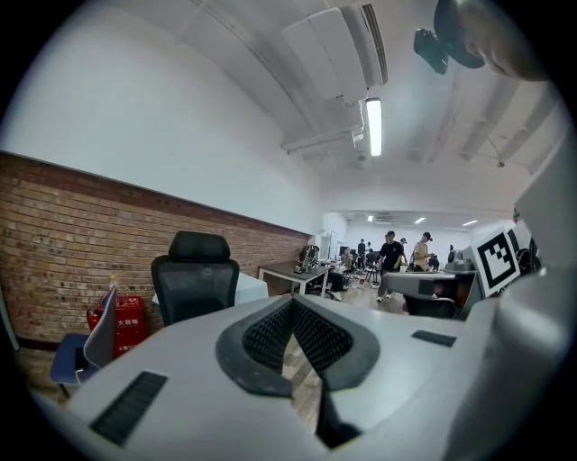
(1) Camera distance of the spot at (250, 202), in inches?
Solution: about 64 in
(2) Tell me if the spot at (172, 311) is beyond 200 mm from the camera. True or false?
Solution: true
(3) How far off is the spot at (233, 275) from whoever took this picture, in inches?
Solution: about 33 in
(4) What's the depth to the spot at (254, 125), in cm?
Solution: about 154 cm
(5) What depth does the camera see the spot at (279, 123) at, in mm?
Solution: about 1909 mm
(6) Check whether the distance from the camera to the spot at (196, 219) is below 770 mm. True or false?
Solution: false
